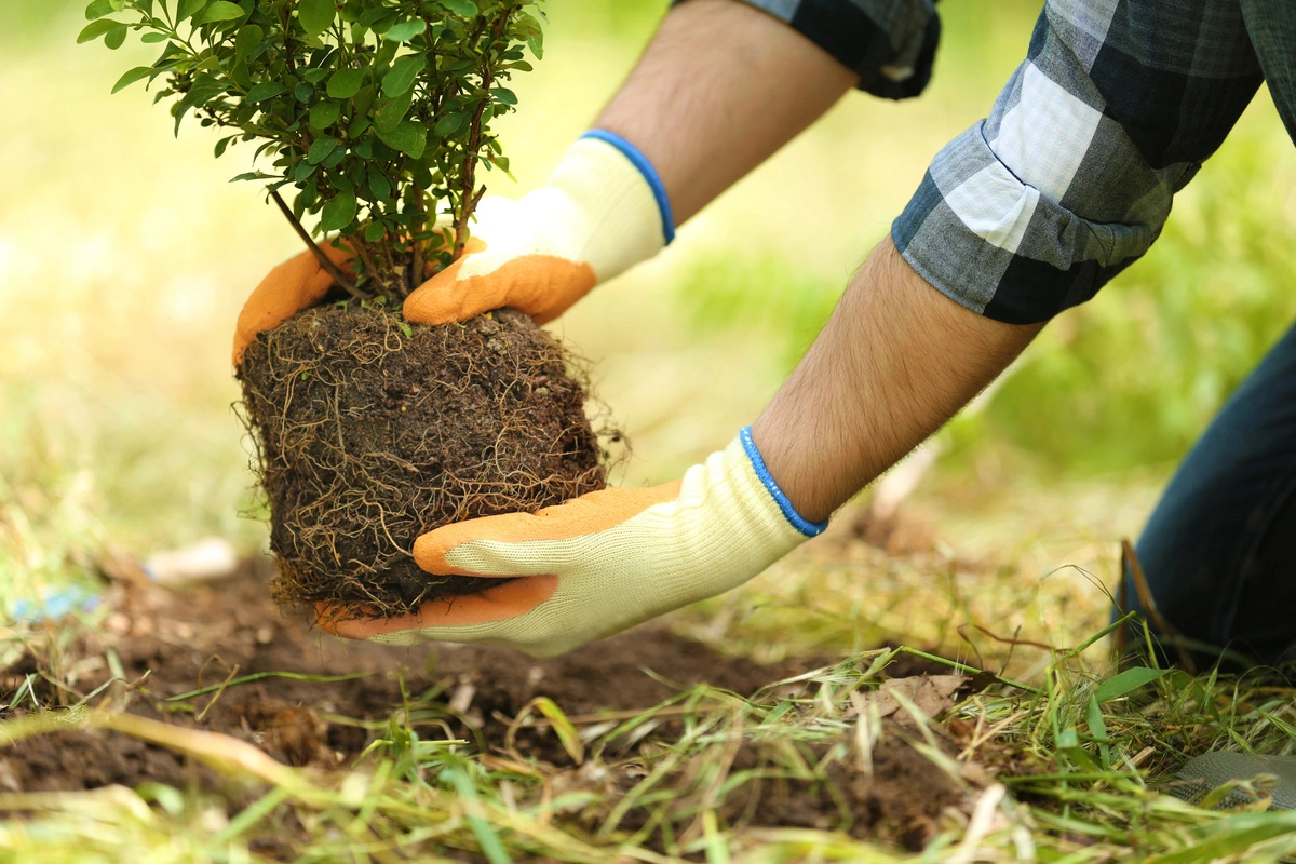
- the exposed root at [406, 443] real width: 13.6 cm
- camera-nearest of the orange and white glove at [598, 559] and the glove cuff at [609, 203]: the orange and white glove
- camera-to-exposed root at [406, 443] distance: 56.7 cm
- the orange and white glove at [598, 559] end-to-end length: 21.3 cm
